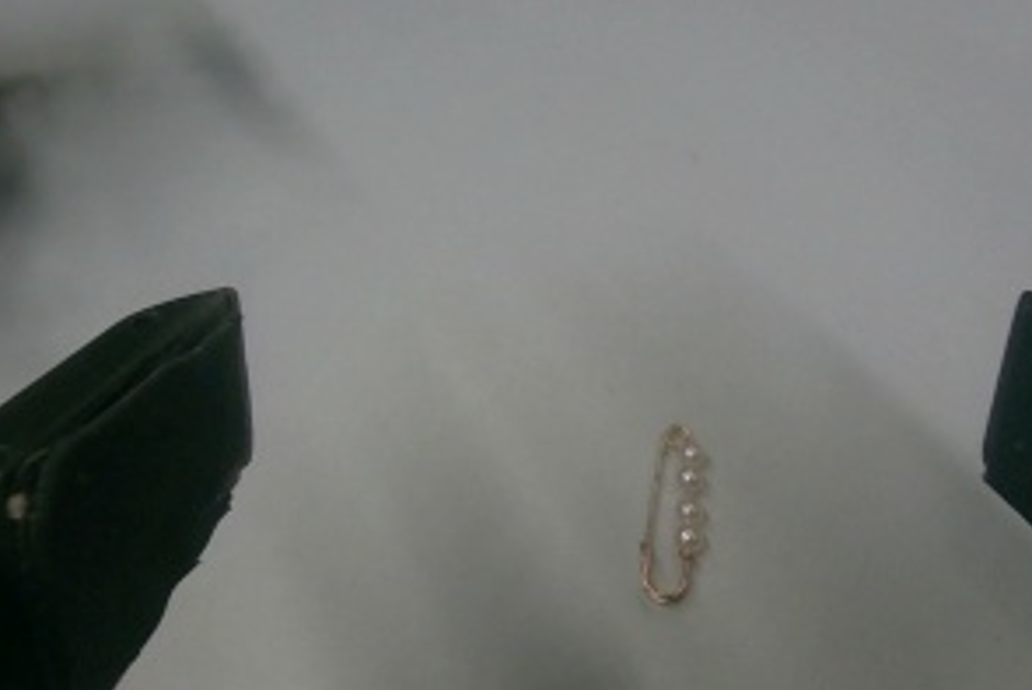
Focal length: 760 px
Set the gripper width for the pin: how wide is it, in cm? Answer: 1.3
Measure the pin for me, longest side. Measure in cm. Answer: 3.8
